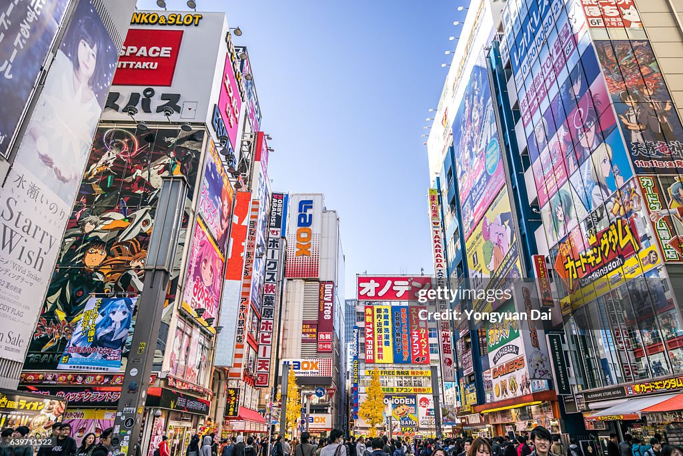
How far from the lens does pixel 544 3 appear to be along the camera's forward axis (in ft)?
91.6

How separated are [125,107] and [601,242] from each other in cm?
2748

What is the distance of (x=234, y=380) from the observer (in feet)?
105

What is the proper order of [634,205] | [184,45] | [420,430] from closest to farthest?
[634,205]
[184,45]
[420,430]

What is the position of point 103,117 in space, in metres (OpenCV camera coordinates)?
(-14.24, -6.61, 25.14)

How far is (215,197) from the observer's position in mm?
27469

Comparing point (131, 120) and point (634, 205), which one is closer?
point (634, 205)

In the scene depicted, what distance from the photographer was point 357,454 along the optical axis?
47.1 ft

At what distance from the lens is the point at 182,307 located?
73.2 ft

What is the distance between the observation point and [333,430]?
298 inches

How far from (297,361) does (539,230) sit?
29122 mm

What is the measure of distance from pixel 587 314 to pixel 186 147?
78.6 ft

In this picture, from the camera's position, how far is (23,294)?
39.6 ft

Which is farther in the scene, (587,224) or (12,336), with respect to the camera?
(587,224)

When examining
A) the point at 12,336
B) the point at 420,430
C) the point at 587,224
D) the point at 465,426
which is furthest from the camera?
the point at 420,430

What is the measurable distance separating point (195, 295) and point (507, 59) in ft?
102

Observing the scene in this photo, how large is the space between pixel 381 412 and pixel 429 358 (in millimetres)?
24127

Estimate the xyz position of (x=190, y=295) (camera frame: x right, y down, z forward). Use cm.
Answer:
(-847, 378, 2361)

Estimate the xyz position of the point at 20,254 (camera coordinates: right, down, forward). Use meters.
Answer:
(-9.18, 0.74, 12.03)

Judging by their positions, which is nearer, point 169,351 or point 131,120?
point 169,351

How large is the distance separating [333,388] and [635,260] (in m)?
51.6

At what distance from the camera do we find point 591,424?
68.0 feet

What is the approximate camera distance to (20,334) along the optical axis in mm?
12055
